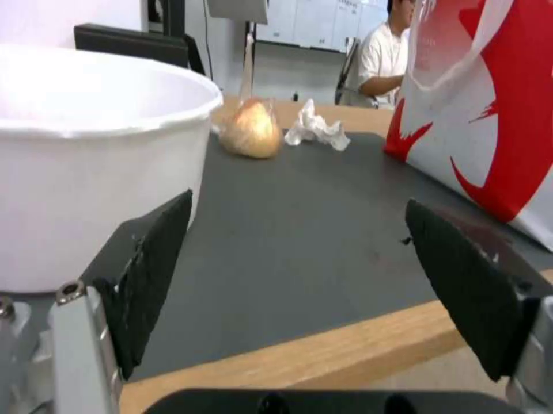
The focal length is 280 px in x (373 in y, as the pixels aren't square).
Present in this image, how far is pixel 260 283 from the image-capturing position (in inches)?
8.70

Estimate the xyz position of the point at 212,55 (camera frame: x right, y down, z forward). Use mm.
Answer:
(-606, -1091, 2646)

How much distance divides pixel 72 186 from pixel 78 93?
7.72 inches

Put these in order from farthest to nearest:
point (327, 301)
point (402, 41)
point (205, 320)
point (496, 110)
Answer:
point (402, 41)
point (496, 110)
point (327, 301)
point (205, 320)

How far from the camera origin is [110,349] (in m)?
0.075

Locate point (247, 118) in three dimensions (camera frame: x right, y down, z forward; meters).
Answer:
(-0.041, -0.097, 0.405)

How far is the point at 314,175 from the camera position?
0.403m

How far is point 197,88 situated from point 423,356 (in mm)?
265

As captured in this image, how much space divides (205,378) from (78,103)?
27.3 centimetres

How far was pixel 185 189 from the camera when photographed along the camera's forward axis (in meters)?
0.220

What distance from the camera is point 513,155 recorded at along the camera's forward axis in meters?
0.335

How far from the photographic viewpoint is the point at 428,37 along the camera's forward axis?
389 millimetres

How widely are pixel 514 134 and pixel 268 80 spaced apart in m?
2.804

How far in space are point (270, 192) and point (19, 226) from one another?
0.234 metres

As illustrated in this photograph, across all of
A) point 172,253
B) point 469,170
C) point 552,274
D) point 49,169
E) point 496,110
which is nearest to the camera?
point 172,253

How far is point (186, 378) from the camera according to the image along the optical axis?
0.513 ft

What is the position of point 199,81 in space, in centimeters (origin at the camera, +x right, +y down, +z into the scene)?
(-7.6, -9.4, 27.5)

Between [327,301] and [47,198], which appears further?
[327,301]

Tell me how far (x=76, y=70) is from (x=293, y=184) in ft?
0.863

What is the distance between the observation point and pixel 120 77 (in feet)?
1.008

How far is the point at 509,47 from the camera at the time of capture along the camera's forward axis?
0.308m

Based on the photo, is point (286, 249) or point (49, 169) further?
point (286, 249)

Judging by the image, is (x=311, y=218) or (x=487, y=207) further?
(x=487, y=207)
